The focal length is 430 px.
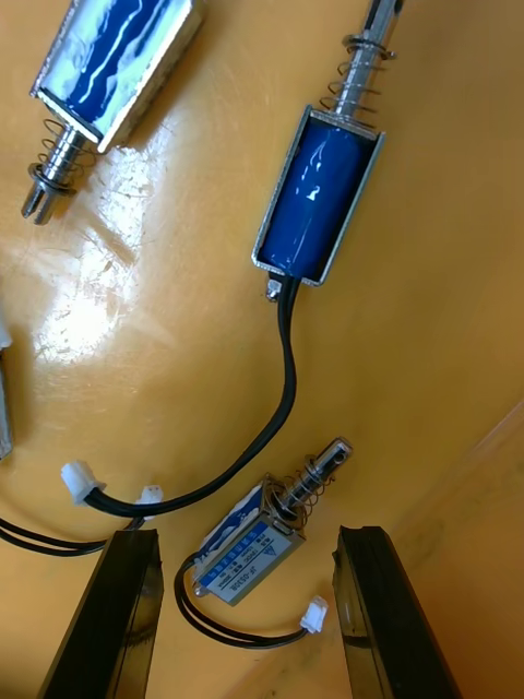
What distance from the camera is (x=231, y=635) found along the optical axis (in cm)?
13.5

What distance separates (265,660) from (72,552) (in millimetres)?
73

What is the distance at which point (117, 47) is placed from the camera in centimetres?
7.1

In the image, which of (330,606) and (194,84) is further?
(330,606)

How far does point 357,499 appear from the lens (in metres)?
0.116

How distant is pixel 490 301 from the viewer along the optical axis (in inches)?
3.75

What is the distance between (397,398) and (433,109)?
63mm

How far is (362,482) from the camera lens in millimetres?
114

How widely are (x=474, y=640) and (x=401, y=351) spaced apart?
0.215ft

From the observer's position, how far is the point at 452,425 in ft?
0.348

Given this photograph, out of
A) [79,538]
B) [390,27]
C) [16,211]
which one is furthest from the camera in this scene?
[79,538]

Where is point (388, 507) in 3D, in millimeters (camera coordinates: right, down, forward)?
(37, 45, 116)

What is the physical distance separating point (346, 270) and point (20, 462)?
10.1cm

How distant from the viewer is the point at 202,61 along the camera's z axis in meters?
0.083

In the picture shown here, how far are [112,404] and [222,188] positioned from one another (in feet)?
0.197

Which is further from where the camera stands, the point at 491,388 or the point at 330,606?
the point at 330,606

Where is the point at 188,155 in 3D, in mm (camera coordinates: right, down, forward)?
(-13, -38, 89)

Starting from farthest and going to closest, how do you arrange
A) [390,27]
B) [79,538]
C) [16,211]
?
[79,538]
[16,211]
[390,27]

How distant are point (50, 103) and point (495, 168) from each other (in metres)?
0.086

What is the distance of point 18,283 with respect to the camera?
0.100 metres

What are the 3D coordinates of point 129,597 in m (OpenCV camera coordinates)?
(-0.023, 0.048, 0.079)

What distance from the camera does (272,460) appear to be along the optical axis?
113mm

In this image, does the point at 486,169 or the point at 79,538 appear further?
the point at 79,538
